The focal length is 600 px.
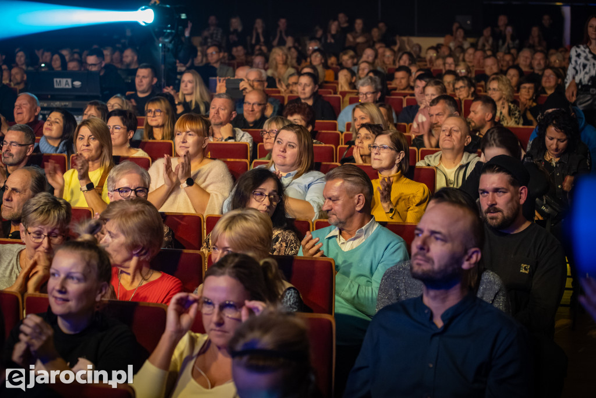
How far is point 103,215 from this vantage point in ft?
7.30

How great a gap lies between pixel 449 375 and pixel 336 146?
3351 mm

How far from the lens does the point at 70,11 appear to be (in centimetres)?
1007

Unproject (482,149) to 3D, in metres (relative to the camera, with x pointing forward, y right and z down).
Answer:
(3.41, 1.05, -0.28)

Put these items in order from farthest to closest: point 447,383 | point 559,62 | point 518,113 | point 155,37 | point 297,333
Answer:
point 559,62 > point 155,37 > point 518,113 > point 447,383 > point 297,333

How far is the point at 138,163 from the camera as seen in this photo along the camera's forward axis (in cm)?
396

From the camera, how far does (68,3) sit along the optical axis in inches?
399

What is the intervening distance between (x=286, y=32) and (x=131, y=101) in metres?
7.04

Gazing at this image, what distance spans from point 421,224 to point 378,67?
668cm

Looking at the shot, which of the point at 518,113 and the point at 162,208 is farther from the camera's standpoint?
the point at 518,113

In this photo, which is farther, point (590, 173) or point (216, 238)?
point (590, 173)

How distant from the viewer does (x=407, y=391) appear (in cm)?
157

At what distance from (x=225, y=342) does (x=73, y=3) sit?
10.1m

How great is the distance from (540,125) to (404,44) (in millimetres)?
9363

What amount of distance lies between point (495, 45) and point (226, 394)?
1069cm

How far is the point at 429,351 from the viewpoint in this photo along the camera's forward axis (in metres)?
1.56

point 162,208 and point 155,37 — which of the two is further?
point 155,37

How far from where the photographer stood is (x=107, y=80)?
700 cm

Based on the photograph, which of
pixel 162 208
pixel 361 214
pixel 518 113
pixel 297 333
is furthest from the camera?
pixel 518 113

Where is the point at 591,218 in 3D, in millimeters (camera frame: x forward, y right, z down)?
(3645, 1773, 116)

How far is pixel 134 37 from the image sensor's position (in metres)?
10.6

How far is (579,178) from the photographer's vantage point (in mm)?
3602

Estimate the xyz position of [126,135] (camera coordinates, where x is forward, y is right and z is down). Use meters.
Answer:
(4.25, -1.21, -0.45)
